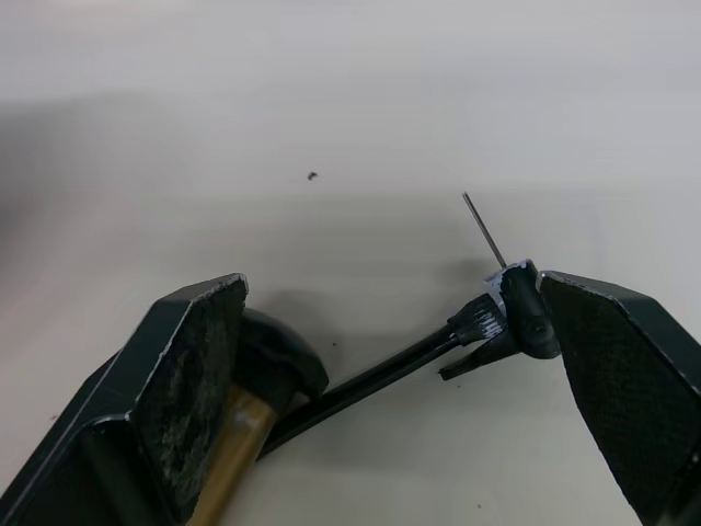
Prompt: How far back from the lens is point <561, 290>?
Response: 9.2 cm.

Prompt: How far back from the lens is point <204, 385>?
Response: 7.4 cm.

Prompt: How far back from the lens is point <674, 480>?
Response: 6.1 cm.

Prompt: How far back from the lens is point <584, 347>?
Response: 8.2 cm.

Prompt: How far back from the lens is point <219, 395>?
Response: 8.0 cm.

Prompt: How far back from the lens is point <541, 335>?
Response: 10.8 cm.

